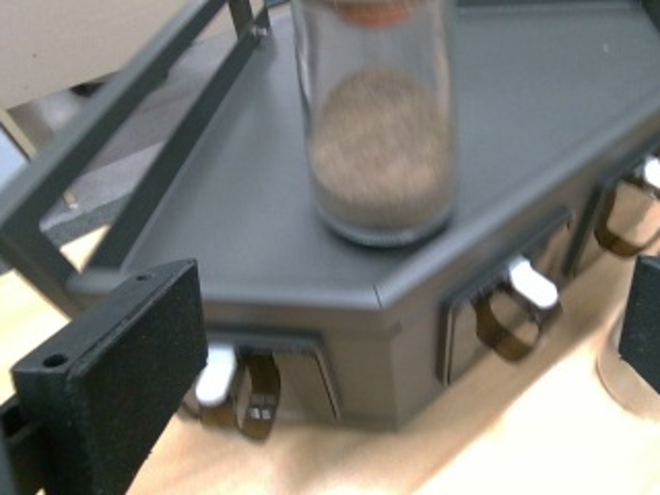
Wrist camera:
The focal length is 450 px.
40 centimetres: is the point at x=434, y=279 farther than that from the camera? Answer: No
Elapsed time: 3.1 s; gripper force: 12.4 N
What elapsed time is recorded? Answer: The recorded elapsed time is 3.1 s.
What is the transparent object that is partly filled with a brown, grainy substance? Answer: A glass jar.
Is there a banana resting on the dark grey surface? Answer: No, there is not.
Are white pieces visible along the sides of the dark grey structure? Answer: Yes, white pieces are visible along its sides.
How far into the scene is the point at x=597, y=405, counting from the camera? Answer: 24.5 centimetres
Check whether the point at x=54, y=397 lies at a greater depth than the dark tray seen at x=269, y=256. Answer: No
